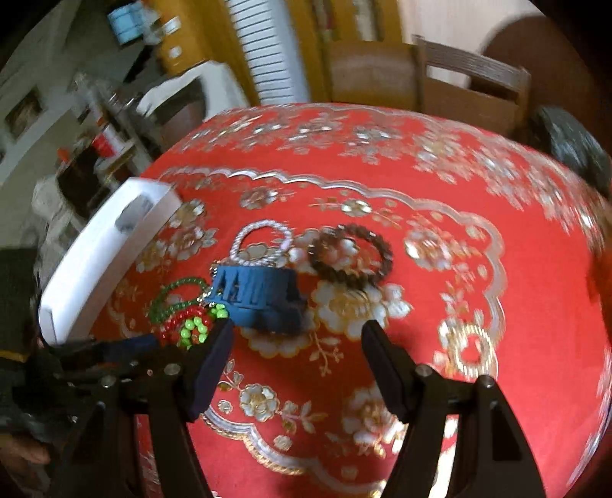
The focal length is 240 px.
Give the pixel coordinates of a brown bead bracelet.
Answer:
(350, 255)

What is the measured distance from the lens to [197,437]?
0.137m

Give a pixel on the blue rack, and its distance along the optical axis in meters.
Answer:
(260, 297), 0.145 meters

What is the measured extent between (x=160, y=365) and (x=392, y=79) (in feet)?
3.079

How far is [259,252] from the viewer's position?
0.226 meters

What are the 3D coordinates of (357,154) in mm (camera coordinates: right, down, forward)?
(84, -146, 289)

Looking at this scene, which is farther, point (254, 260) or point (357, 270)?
point (254, 260)

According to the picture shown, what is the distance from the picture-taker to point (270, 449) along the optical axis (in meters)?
0.127

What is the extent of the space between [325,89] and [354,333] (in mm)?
1011

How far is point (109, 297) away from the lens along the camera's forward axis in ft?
0.798

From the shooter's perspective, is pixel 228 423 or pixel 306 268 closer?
pixel 228 423

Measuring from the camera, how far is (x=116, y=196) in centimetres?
36.2

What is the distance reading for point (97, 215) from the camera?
13.27 inches

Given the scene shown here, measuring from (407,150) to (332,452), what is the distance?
0.355 meters

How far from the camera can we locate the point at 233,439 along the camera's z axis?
13.4cm

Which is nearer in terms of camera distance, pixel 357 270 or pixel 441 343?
pixel 441 343

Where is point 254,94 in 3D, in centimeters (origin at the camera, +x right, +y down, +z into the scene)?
(-20.4, -81.6, 92.1)

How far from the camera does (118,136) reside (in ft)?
5.880

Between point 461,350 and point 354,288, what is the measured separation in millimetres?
103
